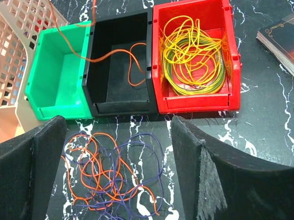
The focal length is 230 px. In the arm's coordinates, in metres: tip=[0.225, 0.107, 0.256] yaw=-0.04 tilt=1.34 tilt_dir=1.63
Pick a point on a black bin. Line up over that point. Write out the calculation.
Black bin: at (118, 106)
Where the gripper would land: (181, 169)
Error right in the image ≈ -0.087 m
Error up in the image ≈ 0.102 m
Image right, in the arm's axes = (cos(yaw), sin(yaw)) = (cos(-0.04), sin(-0.04)) = (0.999, -0.040)
Image up, in the arm's axes = (-sin(yaw), cos(yaw)) = (0.040, 0.999)
Move = error right × image right + error up × image up = -0.087 × (0.999, -0.040) + 0.102 × (0.040, 0.999) = (-0.083, 0.105) m
Target = tip + move = (0.225, 0.107) + (-0.083, 0.105) = (0.142, 0.212) m
Length of the move = √((-0.083)² + 0.105²) = 0.134 m
Lined up before the move (within 0.02 m)? 0.134 ≥ 0.02, so no
